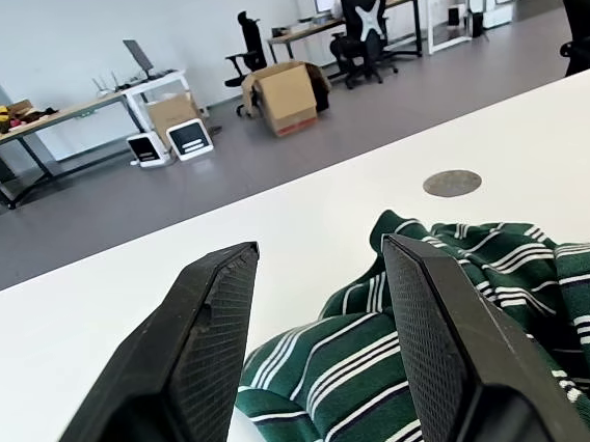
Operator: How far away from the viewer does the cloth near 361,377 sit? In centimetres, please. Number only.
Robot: 15.7
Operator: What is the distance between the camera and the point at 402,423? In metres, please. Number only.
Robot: 0.137
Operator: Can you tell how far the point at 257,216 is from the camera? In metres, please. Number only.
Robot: 0.400
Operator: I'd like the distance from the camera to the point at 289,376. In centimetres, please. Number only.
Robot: 17.8
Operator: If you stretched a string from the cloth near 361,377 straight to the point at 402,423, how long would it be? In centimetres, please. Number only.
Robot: 2.7
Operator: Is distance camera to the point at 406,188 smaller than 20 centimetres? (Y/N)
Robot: N
